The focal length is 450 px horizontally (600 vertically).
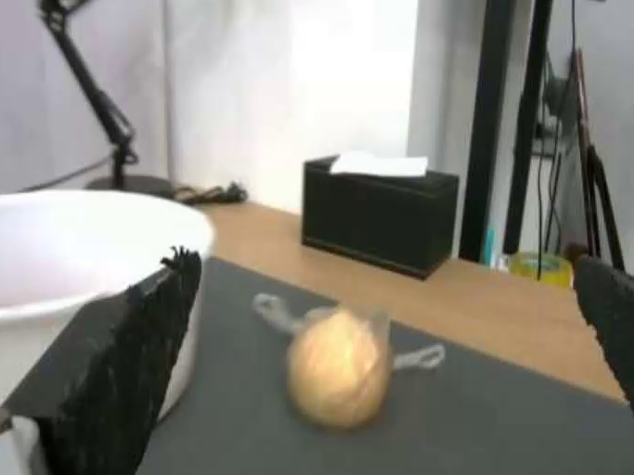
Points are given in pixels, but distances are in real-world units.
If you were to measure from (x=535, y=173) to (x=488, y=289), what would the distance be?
1.187m

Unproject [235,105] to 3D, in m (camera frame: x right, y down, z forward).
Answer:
(-0.154, -0.190, 0.897)

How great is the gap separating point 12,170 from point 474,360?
3.531ft

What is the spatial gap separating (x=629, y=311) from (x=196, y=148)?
0.939m

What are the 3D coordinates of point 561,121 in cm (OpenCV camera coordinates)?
(118.9, -42.6, 212.0)

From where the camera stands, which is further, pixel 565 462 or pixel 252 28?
pixel 252 28

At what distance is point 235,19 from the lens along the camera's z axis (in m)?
0.867

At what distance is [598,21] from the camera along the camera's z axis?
2302 mm

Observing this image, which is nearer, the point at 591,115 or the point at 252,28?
the point at 252,28

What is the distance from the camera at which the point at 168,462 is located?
0.313m

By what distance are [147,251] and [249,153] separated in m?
0.477

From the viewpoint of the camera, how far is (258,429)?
0.342 meters

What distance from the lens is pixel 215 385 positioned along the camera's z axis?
387 millimetres

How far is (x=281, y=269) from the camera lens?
0.613 m

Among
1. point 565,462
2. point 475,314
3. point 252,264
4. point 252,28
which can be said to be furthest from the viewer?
point 252,28

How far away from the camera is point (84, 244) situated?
44.2cm

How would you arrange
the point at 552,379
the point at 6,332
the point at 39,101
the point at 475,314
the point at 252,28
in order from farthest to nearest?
1. the point at 39,101
2. the point at 252,28
3. the point at 475,314
4. the point at 552,379
5. the point at 6,332

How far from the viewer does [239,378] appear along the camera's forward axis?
1.304 feet

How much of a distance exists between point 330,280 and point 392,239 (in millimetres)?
96

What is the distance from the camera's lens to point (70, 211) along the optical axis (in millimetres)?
439

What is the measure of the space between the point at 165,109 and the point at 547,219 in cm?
139.7

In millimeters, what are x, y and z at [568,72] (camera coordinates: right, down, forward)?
(1319, -648, 2287)

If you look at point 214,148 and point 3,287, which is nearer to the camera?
point 3,287
